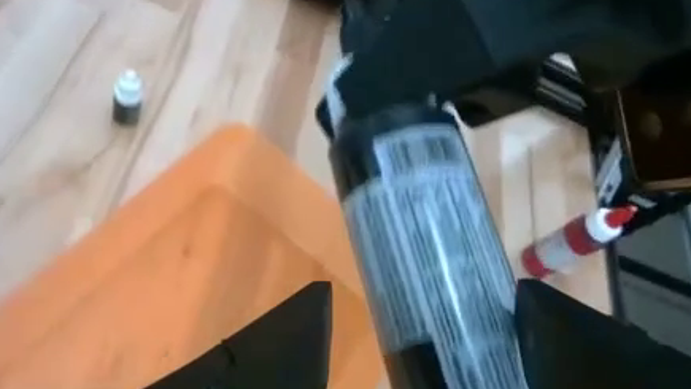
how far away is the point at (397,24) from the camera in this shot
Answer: About 0.123 metres
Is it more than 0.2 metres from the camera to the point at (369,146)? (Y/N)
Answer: N
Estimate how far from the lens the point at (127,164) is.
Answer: About 0.391 metres
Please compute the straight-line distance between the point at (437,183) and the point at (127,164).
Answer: About 0.331 metres
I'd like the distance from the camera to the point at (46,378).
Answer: About 0.306 metres
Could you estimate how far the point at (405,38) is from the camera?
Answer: About 0.123 metres
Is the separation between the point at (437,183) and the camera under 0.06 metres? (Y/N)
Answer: N
